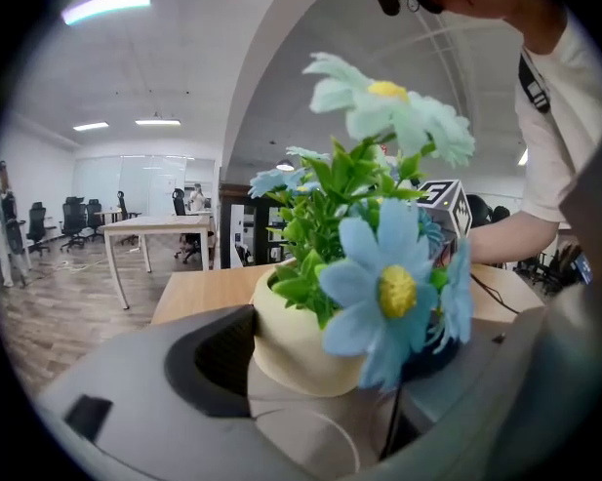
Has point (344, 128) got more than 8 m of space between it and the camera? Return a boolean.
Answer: False
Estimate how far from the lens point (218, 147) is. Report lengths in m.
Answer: About 3.64 m
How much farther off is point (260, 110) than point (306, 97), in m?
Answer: About 0.47 m
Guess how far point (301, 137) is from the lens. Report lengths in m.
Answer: About 3.89 m
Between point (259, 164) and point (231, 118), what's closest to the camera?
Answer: Point (231, 118)
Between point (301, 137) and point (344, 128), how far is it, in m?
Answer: About 1.32 m
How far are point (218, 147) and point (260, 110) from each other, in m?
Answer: About 1.76 m
